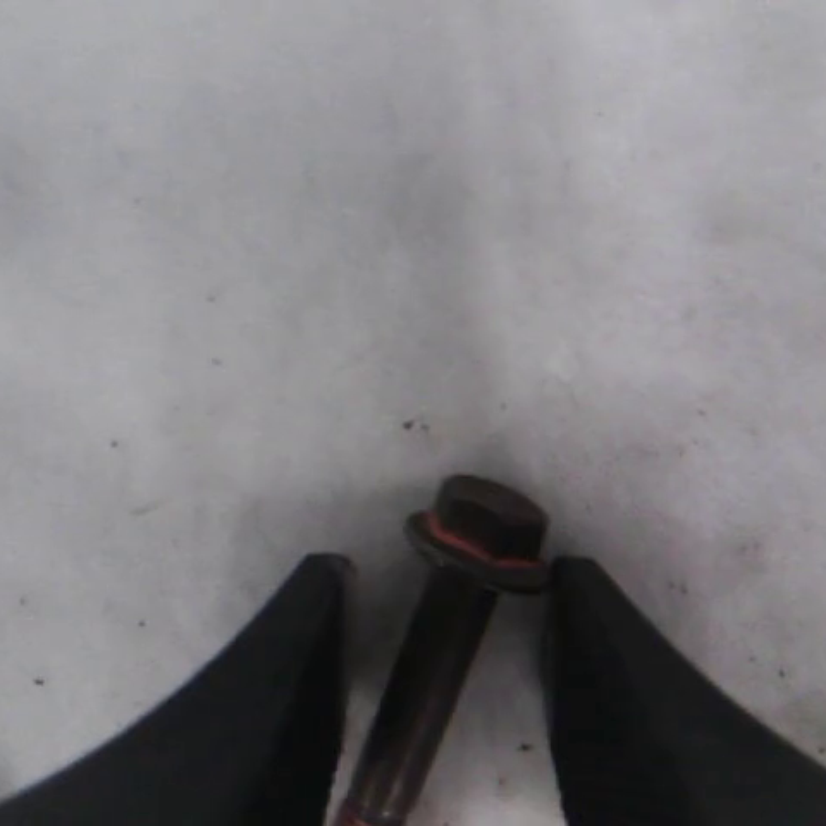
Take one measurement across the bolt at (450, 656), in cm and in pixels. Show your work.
Real span ~ 4.4 cm
Edges: (419, 793), (492, 481)
Span in the image = sqrt((492 - 419)**2 + (793 - 481)**2) = 320 px
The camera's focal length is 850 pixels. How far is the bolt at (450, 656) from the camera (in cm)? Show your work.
Distance = focal length * real span / span in the image = 850 * 4.4 / 320 = 11.7 cm
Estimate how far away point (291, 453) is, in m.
0.124
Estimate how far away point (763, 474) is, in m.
0.120
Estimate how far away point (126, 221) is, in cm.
12.4
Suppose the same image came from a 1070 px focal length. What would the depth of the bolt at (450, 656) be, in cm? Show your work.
Distance = focal length * real span / span in the image = 1070 * 4.4 / 320 = 14.7 cm
